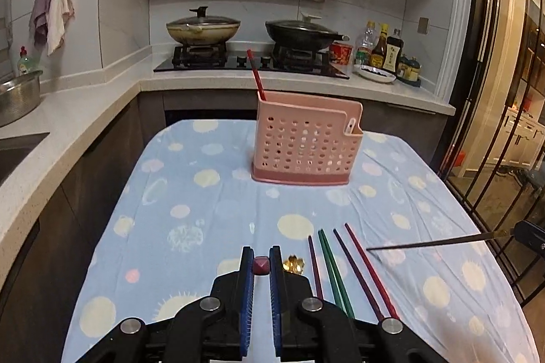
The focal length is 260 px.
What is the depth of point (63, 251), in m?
0.387
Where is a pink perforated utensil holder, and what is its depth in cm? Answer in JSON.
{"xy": [308, 137], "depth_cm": 40.3}
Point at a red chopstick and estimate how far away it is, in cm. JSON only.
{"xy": [371, 270], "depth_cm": 31.5}
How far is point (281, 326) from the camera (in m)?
0.066
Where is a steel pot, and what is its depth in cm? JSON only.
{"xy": [202, 29], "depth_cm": 83.8}
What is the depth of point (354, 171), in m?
0.511
